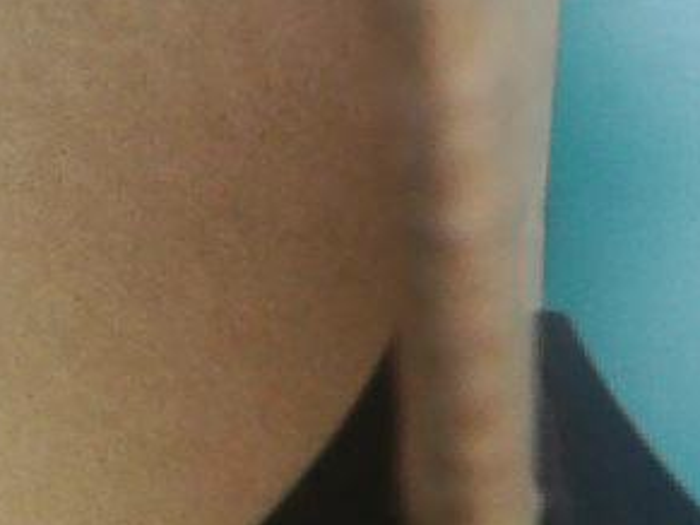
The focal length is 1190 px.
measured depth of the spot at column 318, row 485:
9.0 centimetres.
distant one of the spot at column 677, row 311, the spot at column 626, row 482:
The spot at column 677, row 311.
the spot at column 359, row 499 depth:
8.7 centimetres.
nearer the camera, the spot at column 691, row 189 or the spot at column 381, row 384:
The spot at column 381, row 384.
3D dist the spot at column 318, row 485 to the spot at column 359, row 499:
0.4 centimetres.
